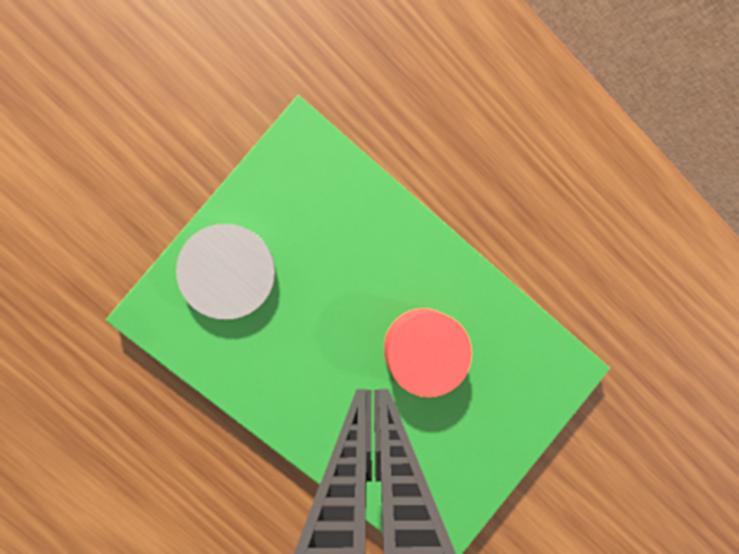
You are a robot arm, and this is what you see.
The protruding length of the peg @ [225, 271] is 0.6 cm.
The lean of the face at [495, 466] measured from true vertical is 90 deg.
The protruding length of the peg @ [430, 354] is 1.4 cm.
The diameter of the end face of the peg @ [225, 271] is 3.6 cm.
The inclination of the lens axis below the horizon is 83 deg.
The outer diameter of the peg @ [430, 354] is 3.3 cm.
